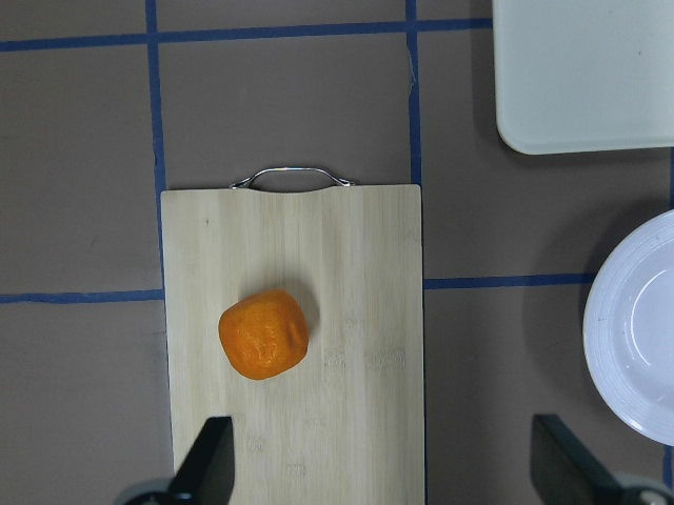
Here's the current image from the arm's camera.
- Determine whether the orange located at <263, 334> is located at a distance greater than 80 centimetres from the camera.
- no
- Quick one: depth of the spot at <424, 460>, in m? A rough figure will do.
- 0.47 metres
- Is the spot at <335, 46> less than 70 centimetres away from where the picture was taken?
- yes
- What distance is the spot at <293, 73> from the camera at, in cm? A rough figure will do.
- 44 centimetres
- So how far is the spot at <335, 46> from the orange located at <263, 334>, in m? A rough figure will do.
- 0.26 metres
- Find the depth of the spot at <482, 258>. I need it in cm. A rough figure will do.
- 45 centimetres
